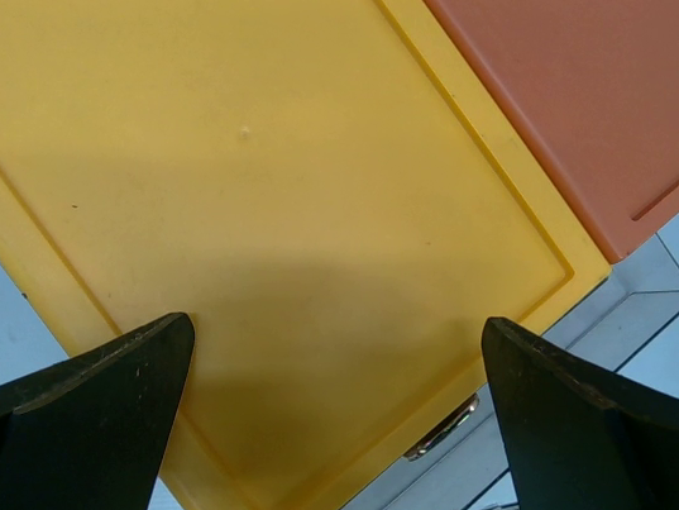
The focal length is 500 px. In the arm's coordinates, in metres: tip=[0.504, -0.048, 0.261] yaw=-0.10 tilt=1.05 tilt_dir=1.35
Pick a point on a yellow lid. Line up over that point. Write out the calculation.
Yellow lid: at (259, 185)
Where the gripper would land: (332, 326)
Offset right in the image ≈ -0.025 m
Offset up in the image ≈ 0.045 m
Image right, in the arm's axes = (cos(yaw), sin(yaw)) = (cos(-0.10), sin(-0.10)) = (0.995, -0.100)
Image up, in the arm's axes = (-sin(yaw), cos(yaw)) = (0.100, 0.995)
Move = offset right * image right + offset up * image up = -0.025 * (0.995, -0.100) + 0.045 * (0.100, 0.995) = (-0.020, 0.047) m
New position = tip + move = (0.504, -0.048) + (-0.020, 0.047) = (0.484, -0.001) m
Length of the move = sqrt((-0.020)^2 + 0.047^2) = 0.051 m
Lined up already (within 0.02 m)? 0.051 >= 0.02, so no
